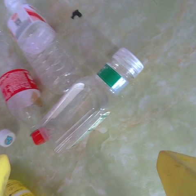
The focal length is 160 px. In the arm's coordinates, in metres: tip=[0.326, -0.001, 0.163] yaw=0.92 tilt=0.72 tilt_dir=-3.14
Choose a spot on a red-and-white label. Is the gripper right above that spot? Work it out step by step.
Red-and-white label: pixel (25, 19)
Where the gripper would land: (132, 133)
Error right in the picture ≈ -0.146 m
Error up in the picture ≈ 0.185 m
Picture right, in the arm's axes = (cos(yaw), sin(yaw)) = (cos(0.92), sin(0.92)) = (0.606, 0.796)
Picture up, in the arm's axes = (-sin(yaw), cos(yaw)) = (-0.796, 0.606)
Move = error right * picture right + error up * picture up = -0.146 * (0.606, 0.796) + 0.185 * (-0.796, 0.606) = (-0.236, -0.004) m
New position = tip + move = (0.326, -0.001) + (-0.236, -0.004) = (0.090, -0.005) m
Length of the move = sqrt((-0.236)^2 + (-0.004)^2) = 0.236 m
Lined up (within 0.02 m)? 0.236 >= 0.02, so no
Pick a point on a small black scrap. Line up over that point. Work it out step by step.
Small black scrap: pixel (77, 14)
Where the gripper would land: (132, 133)
Error right in the picture ≈ -0.082 m
Error up in the picture ≈ 0.207 m
Picture right, in the arm's axes = (cos(yaw), sin(yaw)) = (cos(0.92), sin(0.92)) = (0.606, 0.796)
Picture up, in the arm's axes = (-sin(yaw), cos(yaw)) = (-0.796, 0.606)
Move = error right * picture right + error up * picture up = -0.082 * (0.606, 0.796) + 0.207 * (-0.796, 0.606) = (-0.214, 0.060) m
New position = tip + move = (0.326, -0.001) + (-0.214, 0.060) = (0.112, 0.059) m
Length of the move = sqrt((-0.214)^2 + 0.060^2) = 0.222 m
Lined up to begin with (within 0.02 m)? 0.222 >= 0.02, so no
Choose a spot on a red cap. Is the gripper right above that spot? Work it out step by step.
Red cap: pixel (40, 136)
Where the gripper would land: (132, 133)
Error right in the picture ≈ -0.134 m
Error up in the picture ≈ -0.005 m
Picture right, in the arm's axes = (cos(yaw), sin(yaw)) = (cos(0.92), sin(0.92)) = (0.606, 0.796)
Picture up, in the arm's axes = (-sin(yaw), cos(yaw)) = (-0.796, 0.606)
Move = error right * picture right + error up * picture up = -0.134 * (0.606, 0.796) + (-0.005) * (-0.796, 0.606) = (-0.077, -0.110) m
New position = tip + move = (0.326, -0.001) + (-0.077, -0.110) = (0.249, -0.111) m
Length of the move = sqrt((-0.077)^2 + (-0.110)^2) = 0.134 m
Lined up (within 0.02 m)? 0.134 >= 0.02, so no
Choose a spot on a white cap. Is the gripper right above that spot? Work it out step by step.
White cap: pixel (5, 137)
Where the gripper would land: (132, 133)
Error right in the picture ≈ -0.220 m
Error up in the picture ≈ -0.010 m
Picture right, in the arm's axes = (cos(yaw), sin(yaw)) = (cos(0.92), sin(0.92)) = (0.606, 0.796)
Picture up, in the arm's axes = (-sin(yaw), cos(yaw)) = (-0.796, 0.606)
Move = error right * picture right + error up * picture up = -0.220 * (0.606, 0.796) + (-0.010) * (-0.796, 0.606) = (-0.125, -0.181) m
New position = tip + move = (0.326, -0.001) + (-0.125, -0.181) = (0.201, -0.182) m
Length of the move = sqrt((-0.125)^2 + (-0.181)^2) = 0.220 m
Lined up (within 0.02 m)? 0.220 >= 0.02, so no
